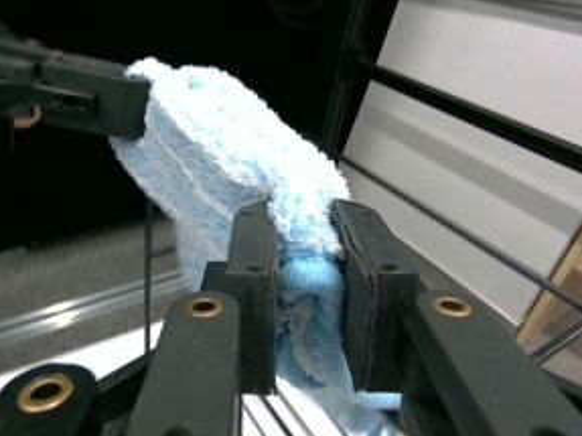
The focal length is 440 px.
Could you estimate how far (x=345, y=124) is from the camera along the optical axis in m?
1.492

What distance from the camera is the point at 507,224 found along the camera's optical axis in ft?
4.358

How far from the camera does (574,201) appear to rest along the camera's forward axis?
46.56 inches

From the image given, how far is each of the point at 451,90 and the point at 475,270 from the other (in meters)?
0.572

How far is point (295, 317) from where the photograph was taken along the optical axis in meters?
0.096

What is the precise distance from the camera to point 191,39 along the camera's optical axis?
122.0cm

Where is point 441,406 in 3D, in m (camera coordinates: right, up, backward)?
(0.022, -0.028, -0.067)

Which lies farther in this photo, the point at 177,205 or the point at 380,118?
the point at 380,118

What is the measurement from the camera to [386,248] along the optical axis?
87 mm

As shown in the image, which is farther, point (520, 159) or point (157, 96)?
point (520, 159)

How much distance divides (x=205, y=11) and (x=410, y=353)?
1291mm

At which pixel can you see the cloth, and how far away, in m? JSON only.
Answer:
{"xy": [242, 169], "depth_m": 0.128}

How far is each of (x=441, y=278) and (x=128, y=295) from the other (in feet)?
3.427

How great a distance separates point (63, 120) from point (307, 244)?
12.5 centimetres

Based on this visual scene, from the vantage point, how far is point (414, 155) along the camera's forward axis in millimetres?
1526

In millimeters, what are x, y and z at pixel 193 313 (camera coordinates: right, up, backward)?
(-15, -15, -67)

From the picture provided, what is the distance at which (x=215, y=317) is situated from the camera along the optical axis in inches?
2.60

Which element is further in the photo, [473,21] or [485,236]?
[485,236]
